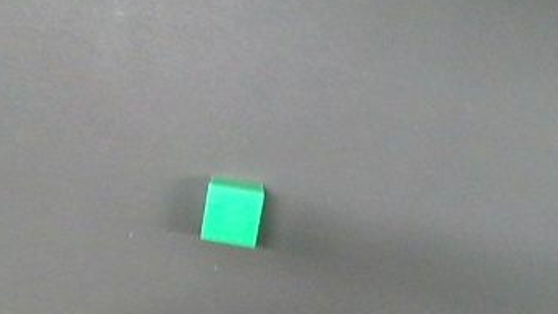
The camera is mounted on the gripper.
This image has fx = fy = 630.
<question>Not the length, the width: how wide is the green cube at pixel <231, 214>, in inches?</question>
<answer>1.4 in</answer>
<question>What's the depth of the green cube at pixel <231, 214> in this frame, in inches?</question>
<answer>15.6 in</answer>
